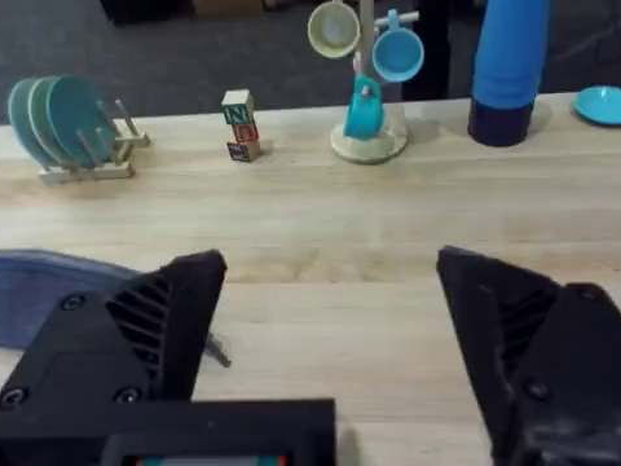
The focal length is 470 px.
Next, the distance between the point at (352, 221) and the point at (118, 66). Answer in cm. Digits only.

280

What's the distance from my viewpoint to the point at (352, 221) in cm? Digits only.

53

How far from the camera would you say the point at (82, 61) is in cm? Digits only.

299

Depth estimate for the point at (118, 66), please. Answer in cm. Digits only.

286

